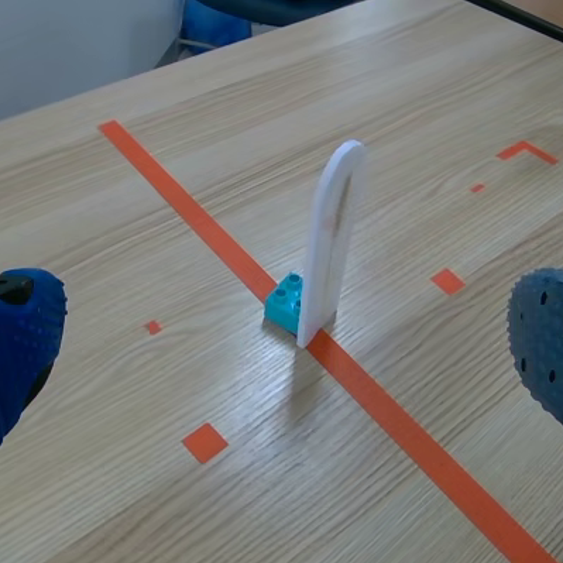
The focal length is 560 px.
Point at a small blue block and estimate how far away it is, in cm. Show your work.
Position in the image: (282, 305)
Edges: (280, 326), (285, 279)
Apparent span = √((285 − 280)² + (326 − 279)²) = 47 px
True span ≈ 3.3 cm
Distance from the camera = focal length × true span ÷ apparent span = 560 × 3.3 ÷ 47 = 39.3 cm
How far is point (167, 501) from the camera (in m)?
0.295
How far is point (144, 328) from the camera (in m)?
0.366
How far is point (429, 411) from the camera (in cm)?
33.3
